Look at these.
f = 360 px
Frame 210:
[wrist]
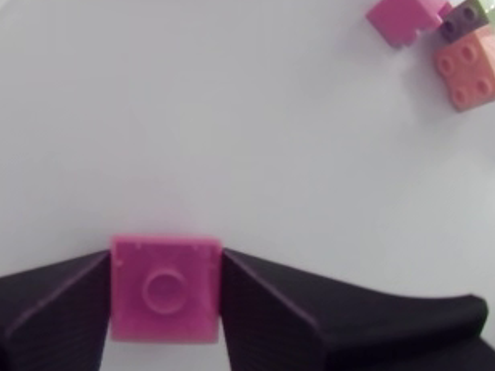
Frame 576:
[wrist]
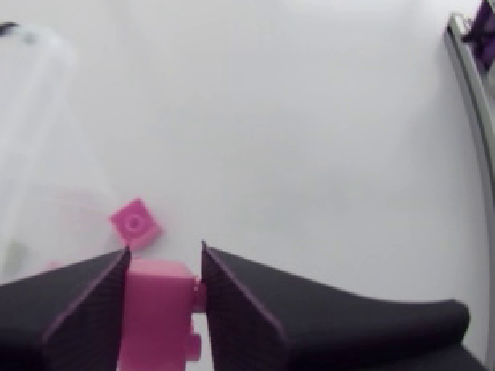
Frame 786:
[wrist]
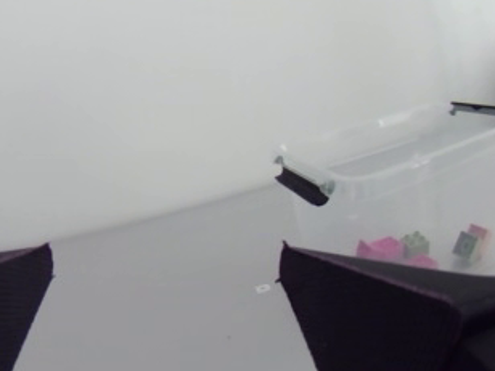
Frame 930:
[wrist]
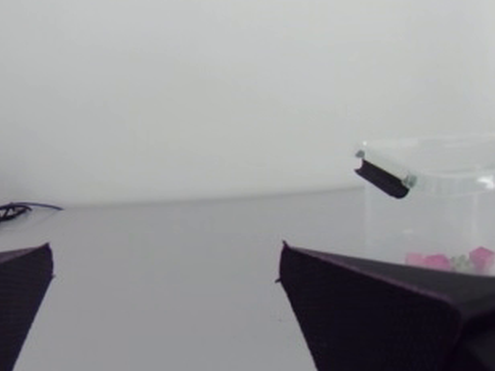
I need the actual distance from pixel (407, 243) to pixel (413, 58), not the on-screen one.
0.66 meters
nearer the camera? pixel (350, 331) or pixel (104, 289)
pixel (350, 331)
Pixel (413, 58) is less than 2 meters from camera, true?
yes
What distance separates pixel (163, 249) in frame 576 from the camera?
0.28 meters
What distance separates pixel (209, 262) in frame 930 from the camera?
0.53 meters
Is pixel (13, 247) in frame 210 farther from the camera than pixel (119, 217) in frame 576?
no
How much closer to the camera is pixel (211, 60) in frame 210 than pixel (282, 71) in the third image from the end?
0.22 meters
